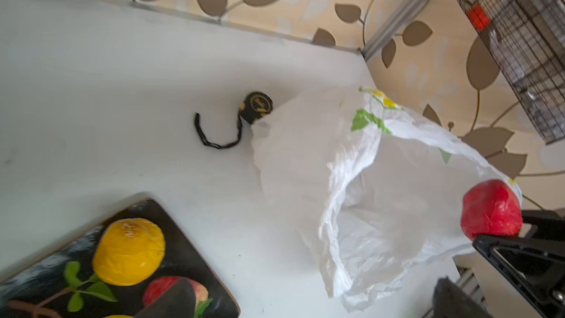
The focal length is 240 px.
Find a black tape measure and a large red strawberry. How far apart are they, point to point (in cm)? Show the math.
Black tape measure: pixel (257, 107), depth ≈ 46.0 cm
Large red strawberry: pixel (491, 209), depth ≈ 19.9 cm
Difference in the image plane ≈ 28.8 cm
Depth difference = 46.0 − 19.9 = 26.1 cm
Total distance = √(difference in the image plane² + depth difference²) = √(28.8² + 26.1²) = 38.9 cm
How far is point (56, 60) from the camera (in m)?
0.346
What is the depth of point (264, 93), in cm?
52.9
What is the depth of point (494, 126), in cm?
61.3
